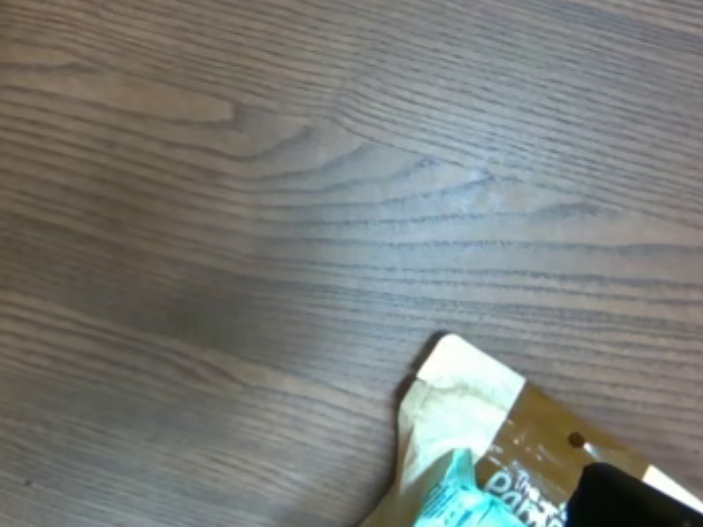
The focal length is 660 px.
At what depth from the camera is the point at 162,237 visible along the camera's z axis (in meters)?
0.321

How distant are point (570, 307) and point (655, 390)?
6.1 centimetres

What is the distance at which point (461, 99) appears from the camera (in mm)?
333

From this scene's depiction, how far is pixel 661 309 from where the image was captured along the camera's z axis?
35.3cm

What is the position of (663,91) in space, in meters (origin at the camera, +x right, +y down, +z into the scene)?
(0.149, -0.083, 0.344)

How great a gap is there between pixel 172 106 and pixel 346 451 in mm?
196

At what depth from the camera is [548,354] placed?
1.145 feet

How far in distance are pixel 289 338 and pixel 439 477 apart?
3.77 inches

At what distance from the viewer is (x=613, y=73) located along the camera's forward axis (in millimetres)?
340

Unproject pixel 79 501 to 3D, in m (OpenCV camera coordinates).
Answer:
(-0.143, 0.127, 0.329)

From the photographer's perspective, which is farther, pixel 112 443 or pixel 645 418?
pixel 645 418

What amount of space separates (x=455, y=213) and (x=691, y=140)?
119 millimetres

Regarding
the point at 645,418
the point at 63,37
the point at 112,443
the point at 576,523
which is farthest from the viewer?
the point at 645,418

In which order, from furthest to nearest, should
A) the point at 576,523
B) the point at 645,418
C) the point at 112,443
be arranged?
the point at 645,418, the point at 112,443, the point at 576,523

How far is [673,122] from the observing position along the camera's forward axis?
346 mm

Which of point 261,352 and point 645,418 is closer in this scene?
point 261,352

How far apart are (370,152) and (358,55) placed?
48 millimetres

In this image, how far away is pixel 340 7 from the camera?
1.058ft

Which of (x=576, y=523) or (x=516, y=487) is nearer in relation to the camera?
(x=576, y=523)

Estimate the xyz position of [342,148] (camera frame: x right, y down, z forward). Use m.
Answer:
(-0.006, -0.057, 0.328)

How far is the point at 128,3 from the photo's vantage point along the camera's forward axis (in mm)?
310

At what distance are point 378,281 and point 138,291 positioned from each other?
0.399 feet

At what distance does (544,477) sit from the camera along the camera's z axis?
0.317 meters
